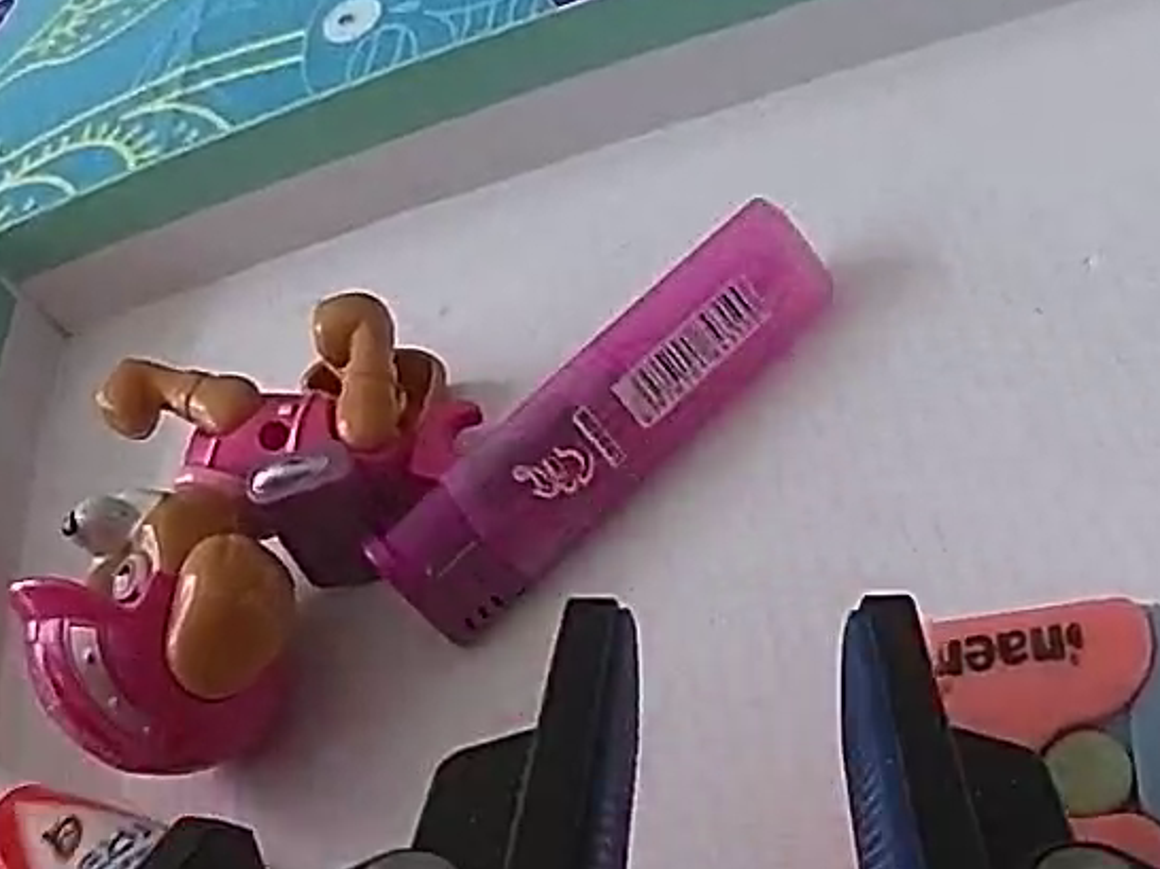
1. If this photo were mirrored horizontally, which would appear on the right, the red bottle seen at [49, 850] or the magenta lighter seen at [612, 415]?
the red bottle
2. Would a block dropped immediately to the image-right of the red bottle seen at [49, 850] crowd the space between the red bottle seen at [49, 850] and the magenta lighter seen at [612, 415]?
yes
